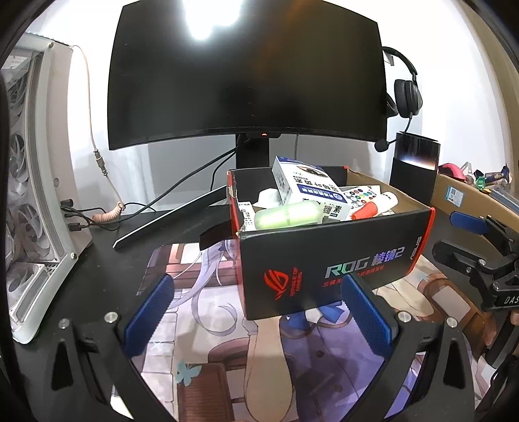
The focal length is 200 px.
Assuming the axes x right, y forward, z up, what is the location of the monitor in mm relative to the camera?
(-21, 289, 259)
